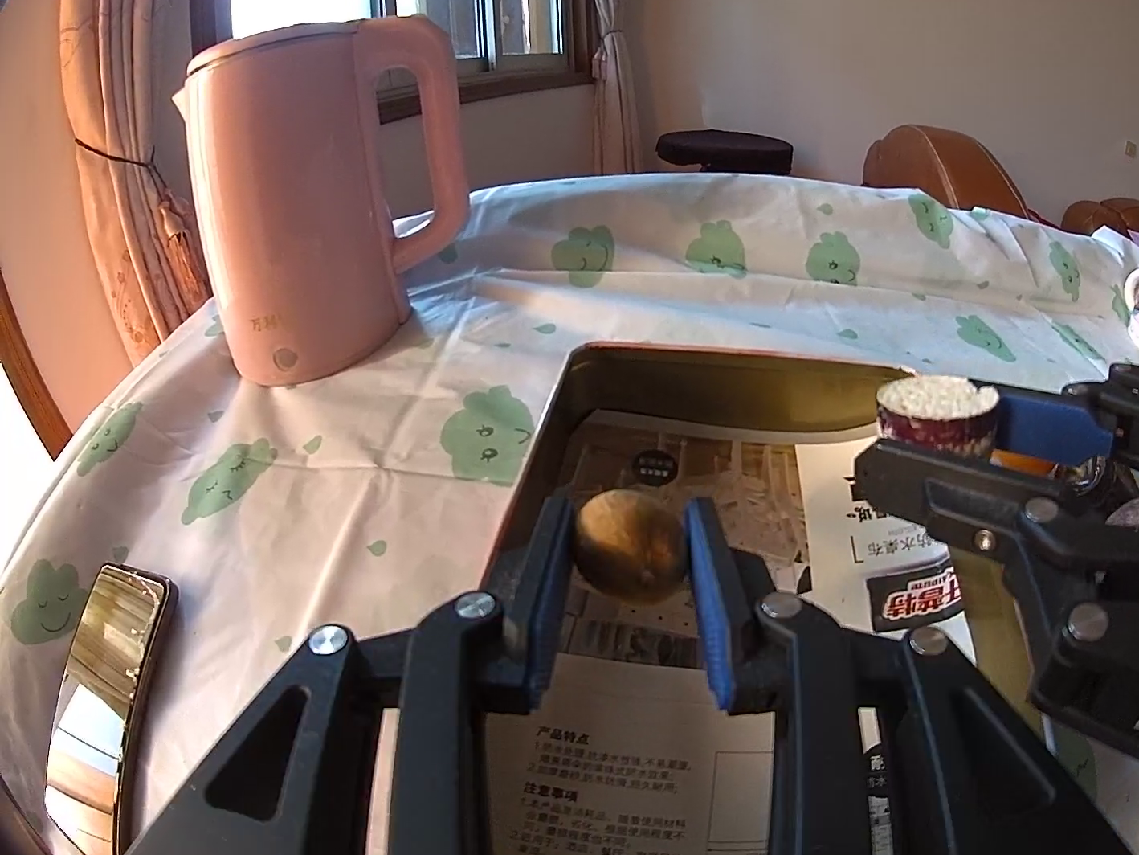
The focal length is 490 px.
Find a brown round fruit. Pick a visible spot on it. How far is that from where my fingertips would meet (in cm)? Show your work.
Where the fingertips would meet: pixel (627, 516), depth ≈ 13.1 cm
Brown round fruit: pixel (631, 547), depth ≈ 10.3 cm
Forward = object depth - fingertip depth = 10.3 - 13.1 = -2.8 cm
Right of the fingertips ≈ 0.1 cm
Down from the fingertips ≈ 0.0 cm
Distance = √(forward² + right² + down²) = √((-2.8)² + 0.1² + 0.0²) = 2.8 cm
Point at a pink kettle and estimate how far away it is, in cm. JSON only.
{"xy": [305, 260], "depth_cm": 23.3}
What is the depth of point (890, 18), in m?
1.588
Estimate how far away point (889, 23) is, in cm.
160.9
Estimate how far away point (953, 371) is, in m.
0.260
